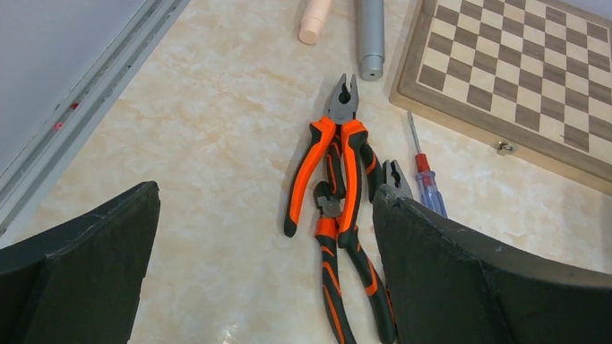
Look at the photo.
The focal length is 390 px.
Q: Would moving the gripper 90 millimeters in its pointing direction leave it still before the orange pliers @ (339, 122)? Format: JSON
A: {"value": true}
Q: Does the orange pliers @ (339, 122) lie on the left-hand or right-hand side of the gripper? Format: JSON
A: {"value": "right"}
